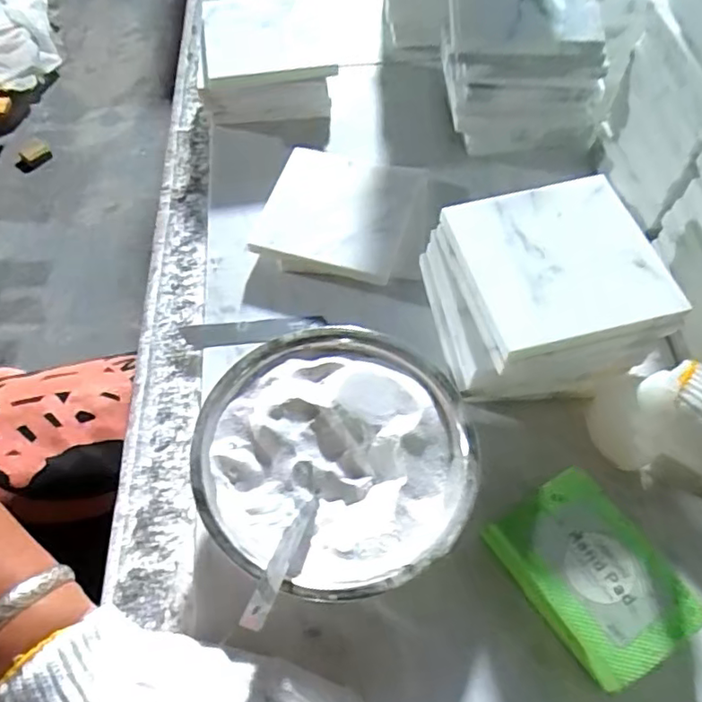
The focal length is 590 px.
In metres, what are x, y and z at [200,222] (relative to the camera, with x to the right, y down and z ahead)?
(-0.115, -0.097, 0.449)

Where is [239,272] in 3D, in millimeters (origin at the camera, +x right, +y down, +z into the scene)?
(-79, -55, 417)

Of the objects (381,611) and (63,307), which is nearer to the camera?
(381,611)

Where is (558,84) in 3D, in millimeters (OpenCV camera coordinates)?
(142, -182, 421)

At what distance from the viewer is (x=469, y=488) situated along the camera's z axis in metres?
0.304

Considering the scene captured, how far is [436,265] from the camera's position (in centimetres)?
35.6

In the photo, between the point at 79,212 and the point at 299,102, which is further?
the point at 79,212

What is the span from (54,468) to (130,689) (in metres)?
0.229

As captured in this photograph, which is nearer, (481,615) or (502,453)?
(481,615)

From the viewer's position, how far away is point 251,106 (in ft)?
1.514

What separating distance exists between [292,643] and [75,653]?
0.345 feet

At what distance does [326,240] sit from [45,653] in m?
0.287

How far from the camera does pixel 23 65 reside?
4.121ft

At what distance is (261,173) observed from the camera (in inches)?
20.33

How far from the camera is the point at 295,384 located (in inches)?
13.47

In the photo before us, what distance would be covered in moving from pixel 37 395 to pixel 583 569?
1.371ft

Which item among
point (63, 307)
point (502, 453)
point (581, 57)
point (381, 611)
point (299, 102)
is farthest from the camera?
point (63, 307)

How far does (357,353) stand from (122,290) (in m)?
1.093

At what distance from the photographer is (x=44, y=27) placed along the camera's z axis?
1.254 m

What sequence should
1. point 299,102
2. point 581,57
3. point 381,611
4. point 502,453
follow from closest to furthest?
point 381,611 → point 502,453 → point 581,57 → point 299,102

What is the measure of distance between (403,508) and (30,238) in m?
1.253

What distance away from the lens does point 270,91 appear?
1.484ft

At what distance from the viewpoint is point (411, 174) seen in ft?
1.452
